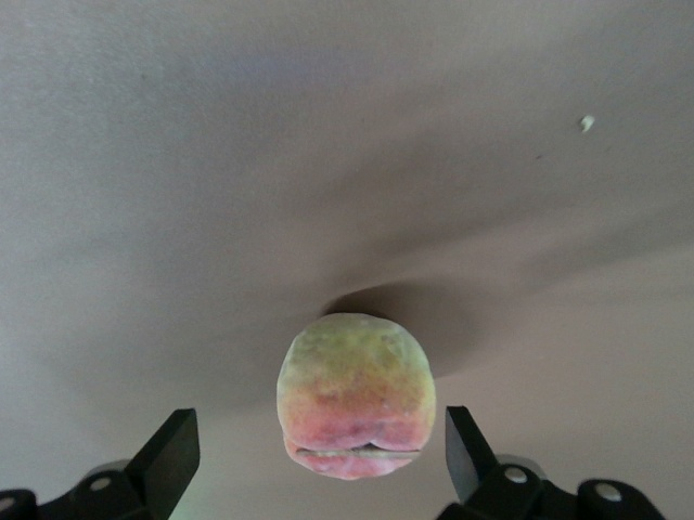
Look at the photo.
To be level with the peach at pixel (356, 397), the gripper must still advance 1.6 cm.
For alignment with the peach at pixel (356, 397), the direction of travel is right.
